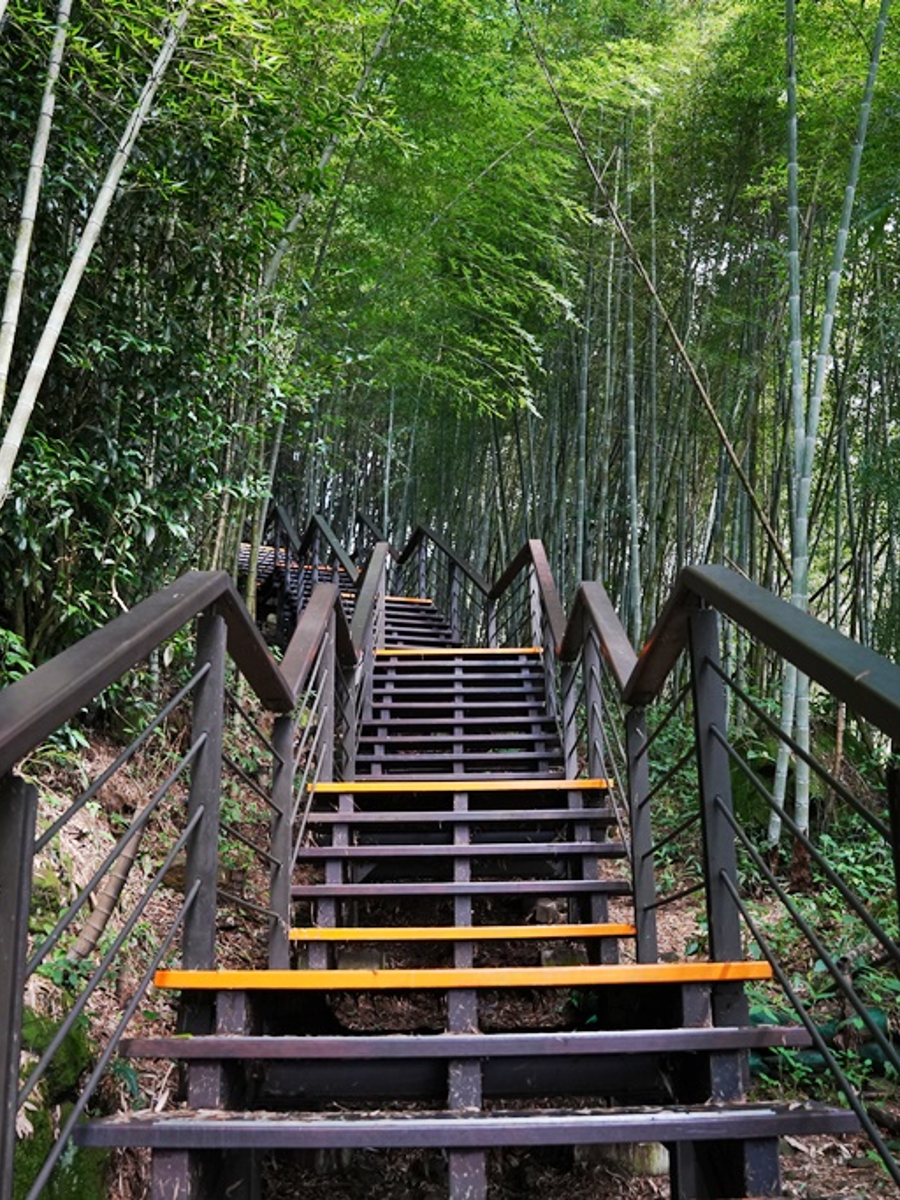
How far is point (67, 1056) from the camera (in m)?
2.29
